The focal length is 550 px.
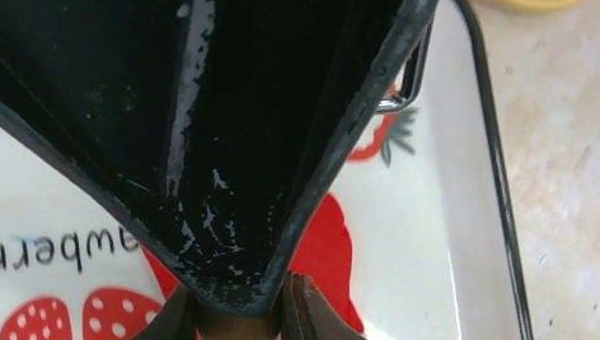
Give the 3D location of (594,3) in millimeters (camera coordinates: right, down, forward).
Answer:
(128, -73, 260)

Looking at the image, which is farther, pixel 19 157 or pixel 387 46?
pixel 19 157

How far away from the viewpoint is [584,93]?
9.96 inches

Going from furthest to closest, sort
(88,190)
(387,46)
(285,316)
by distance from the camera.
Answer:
(285,316)
(88,190)
(387,46)

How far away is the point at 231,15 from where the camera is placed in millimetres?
70

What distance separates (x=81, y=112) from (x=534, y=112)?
0.712ft

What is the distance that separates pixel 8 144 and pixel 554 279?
0.244 m

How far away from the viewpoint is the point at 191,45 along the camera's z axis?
0.221 feet

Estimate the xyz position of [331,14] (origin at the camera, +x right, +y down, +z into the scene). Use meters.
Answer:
(0.004, -0.019, 0.072)

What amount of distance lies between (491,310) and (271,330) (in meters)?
0.134

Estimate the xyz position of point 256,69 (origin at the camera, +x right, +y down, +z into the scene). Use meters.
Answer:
(-0.006, -0.014, 0.076)

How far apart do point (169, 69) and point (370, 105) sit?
0.027 meters

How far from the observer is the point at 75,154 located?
3.21 inches

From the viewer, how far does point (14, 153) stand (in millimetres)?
232

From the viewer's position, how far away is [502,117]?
0.817 ft

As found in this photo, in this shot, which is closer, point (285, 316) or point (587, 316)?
point (285, 316)

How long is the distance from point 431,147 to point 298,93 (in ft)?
0.566

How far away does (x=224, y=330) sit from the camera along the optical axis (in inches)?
5.01

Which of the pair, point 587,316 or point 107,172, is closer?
point 107,172

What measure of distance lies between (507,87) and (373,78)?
0.202m

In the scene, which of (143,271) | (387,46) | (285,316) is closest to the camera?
(387,46)

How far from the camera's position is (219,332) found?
12.9 centimetres

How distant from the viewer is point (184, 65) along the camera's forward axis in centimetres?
6.9
